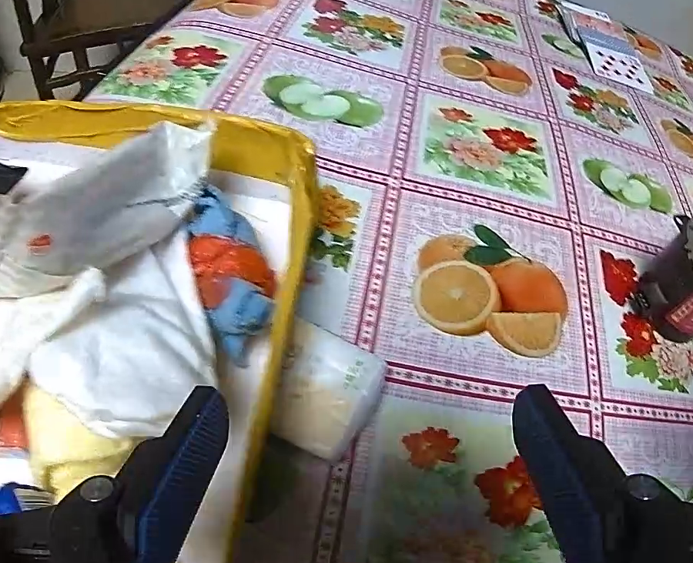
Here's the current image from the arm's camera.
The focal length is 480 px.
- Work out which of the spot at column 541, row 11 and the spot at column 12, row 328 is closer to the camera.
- Should be the spot at column 12, row 328.
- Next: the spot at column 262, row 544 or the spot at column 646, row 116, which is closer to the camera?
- That's the spot at column 262, row 544.
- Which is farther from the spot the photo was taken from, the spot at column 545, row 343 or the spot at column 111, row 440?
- The spot at column 545, row 343, it's more distant.
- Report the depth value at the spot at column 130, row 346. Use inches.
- Somewhere near 5.2 in.
